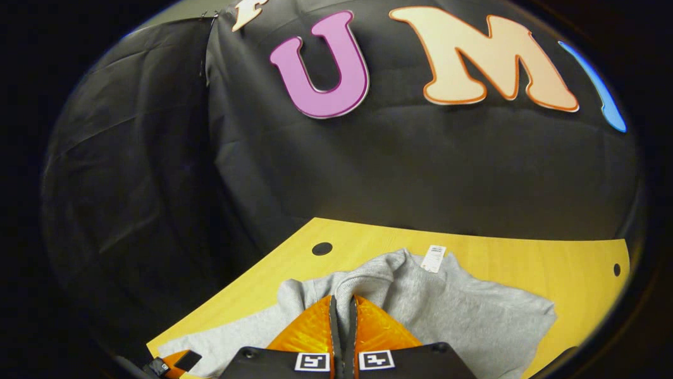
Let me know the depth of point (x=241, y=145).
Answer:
76.2 centimetres.
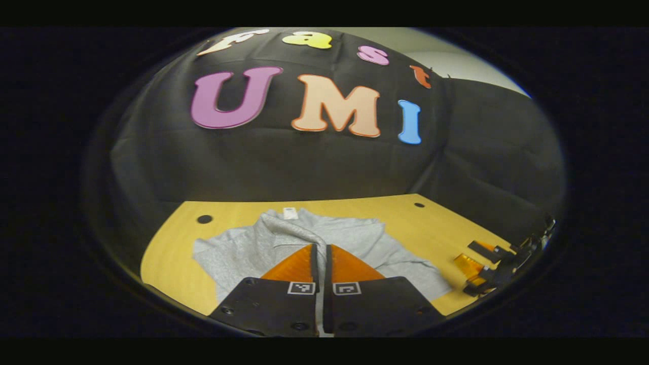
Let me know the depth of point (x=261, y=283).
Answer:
6.2 centimetres.
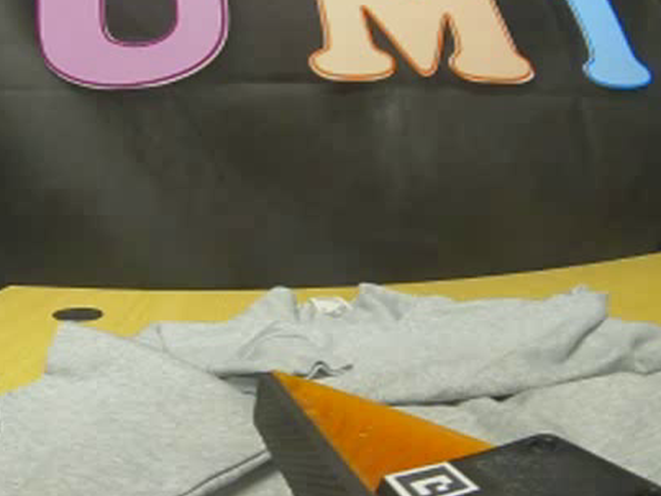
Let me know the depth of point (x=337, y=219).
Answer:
71.2 centimetres.
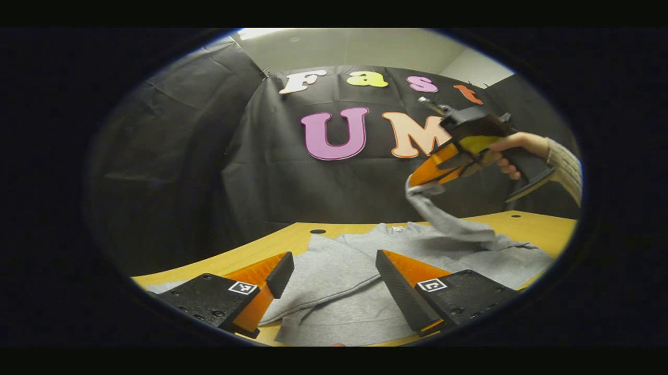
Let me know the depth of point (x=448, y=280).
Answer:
6.5 centimetres.
